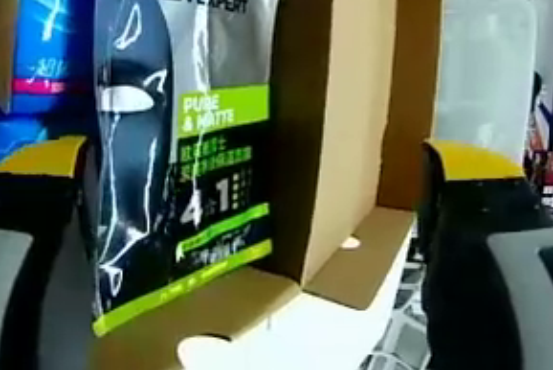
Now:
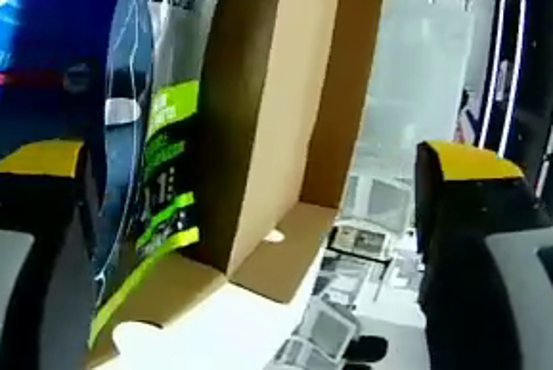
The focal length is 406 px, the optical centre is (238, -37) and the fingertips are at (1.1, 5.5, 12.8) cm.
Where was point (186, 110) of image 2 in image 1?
[251, 115]
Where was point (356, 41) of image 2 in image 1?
[420, 36]
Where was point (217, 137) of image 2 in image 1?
[288, 144]
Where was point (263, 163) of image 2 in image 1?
[332, 168]
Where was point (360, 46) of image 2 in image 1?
[425, 42]
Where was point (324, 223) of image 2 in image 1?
[402, 227]
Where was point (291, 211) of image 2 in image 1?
[368, 217]
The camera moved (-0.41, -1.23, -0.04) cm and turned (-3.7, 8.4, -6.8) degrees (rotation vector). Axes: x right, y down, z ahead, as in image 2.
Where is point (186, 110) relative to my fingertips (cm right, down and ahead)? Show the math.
Match in image 1: (251, 115)
Lens distortion: small
Corrected for the turn = (251, 115) rotated by (3.7, -8.4, 6.8) degrees = (175, 84)
Shift in y = 84 - 110 = -26 px
Pixels from centre = 84 - (-37) = 121 px
Depth = (focal length * move down - pixels from centre * move ahead) / shift = (406 * (-1.23) - 121 * (-0.04)) / (-26) = (-499.38 - (-4.84)) / (-26) = -494.54 / (-26) = 19.0 cm
Right of the camera ~ -2.5 cm
Down from the camera ~ 7.2 cm
From the fingertips = (right, down, depth) - fingertips = (-2.5, 7.2, 19.0) - (1.1, 5.5, 12.8) = (-3.6, 1.7, 6.2) cm
Would the fingertips close on that exact spot? no
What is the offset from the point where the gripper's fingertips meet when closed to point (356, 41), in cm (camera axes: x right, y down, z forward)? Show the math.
Match in image 1: (420, 36)
Lens distortion: too large to triangulate
Estimated depth ~ 33.5 cm
Right of the camera ~ 10.2 cm
Down from the camera ~ 6.7 cm
From the fingertips = (right, down, depth) - fingertips = (10.2, 6.7, 33.5) - (1.1, 5.5, 12.8) = (9.1, 1.2, 20.7) cm
Would the fingertips close on that exact spot? no
